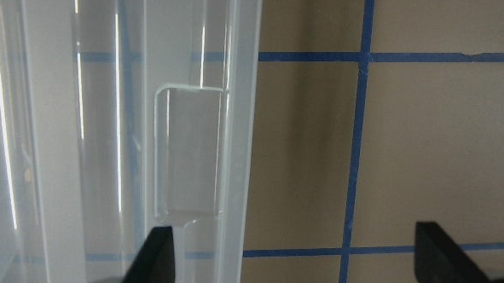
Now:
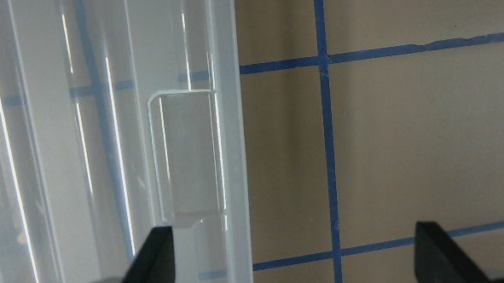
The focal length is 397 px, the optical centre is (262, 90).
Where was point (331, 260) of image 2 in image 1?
[338, 256]
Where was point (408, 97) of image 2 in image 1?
[446, 107]
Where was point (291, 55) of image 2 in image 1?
[332, 48]
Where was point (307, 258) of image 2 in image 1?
[316, 252]
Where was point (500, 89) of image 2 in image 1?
out of view
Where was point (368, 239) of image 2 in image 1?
[380, 241]
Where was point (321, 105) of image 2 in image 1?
[355, 103]
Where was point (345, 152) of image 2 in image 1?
[372, 153]
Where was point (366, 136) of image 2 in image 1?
[395, 140]
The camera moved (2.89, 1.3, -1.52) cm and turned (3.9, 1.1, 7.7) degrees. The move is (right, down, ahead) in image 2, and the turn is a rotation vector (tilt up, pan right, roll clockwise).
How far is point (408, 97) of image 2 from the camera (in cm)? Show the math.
In image 1: (446, 107)
Lens distortion: small
Without the rotation = (446, 107) rotated by (-3.9, -1.1, -7.7) degrees = (440, 110)
Parallax in x = 440 - 408 = 32 px
Pixels from centre = 440 - 262 = 178 px
Depth = (focal length × move right - pixels from centre × move ahead) / parallax = (397 × 2.89 - 178 × (-1.52)) / 32 = (1147.33 - (-270.56)) / 32 = 1417.89 / 32 = 44.3 cm
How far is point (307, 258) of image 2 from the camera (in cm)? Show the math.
In image 1: (316, 252)
Lens distortion: small
Without the rotation = (316, 252) rotated by (-3.9, -1.1, -7.7) degrees = (333, 275)
Parallax in x = 333 - 307 = 26 px
Pixels from centre = 333 - 262 = 71 px
Depth = (focal length × move right - pixels from centre × move ahead) / parallax = (397 × 2.89 - 71 × (-1.52)) / 26 = (1147.33 - (-107.92)) / 26 = 1255.25 / 26 = 48.3 cm
